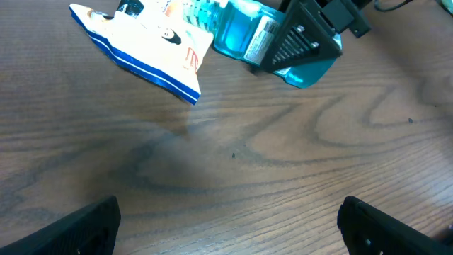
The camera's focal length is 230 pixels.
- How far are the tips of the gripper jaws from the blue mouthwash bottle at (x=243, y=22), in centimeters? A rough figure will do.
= 21
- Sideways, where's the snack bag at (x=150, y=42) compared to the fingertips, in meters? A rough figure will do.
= 0.06 to the left
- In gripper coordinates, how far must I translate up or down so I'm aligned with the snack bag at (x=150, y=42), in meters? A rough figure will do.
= 0.05 up
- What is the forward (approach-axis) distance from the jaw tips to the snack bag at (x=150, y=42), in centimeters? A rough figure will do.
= 13
